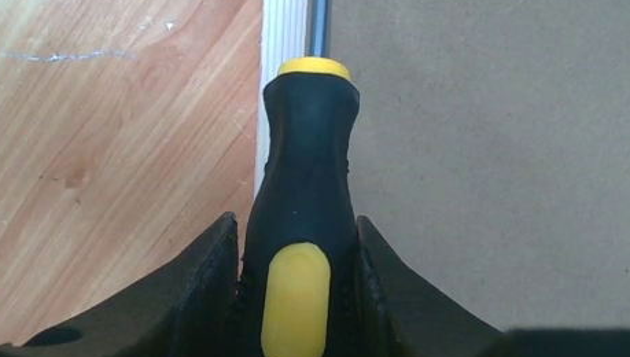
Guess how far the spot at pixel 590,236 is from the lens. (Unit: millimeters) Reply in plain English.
It's 217 mm away.
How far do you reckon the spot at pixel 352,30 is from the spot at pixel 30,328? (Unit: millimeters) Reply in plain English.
The distance is about 163 mm.
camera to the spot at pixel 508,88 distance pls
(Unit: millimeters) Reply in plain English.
197 mm, roughly.
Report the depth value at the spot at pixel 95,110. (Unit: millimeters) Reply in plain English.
Somewhere near 201 mm.
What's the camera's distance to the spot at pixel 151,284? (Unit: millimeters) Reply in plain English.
The depth is 100 mm.
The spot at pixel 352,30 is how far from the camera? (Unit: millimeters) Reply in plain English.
Around 188 mm.
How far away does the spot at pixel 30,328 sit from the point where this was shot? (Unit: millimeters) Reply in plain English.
About 226 mm from the camera.
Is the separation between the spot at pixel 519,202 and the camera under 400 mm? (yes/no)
yes
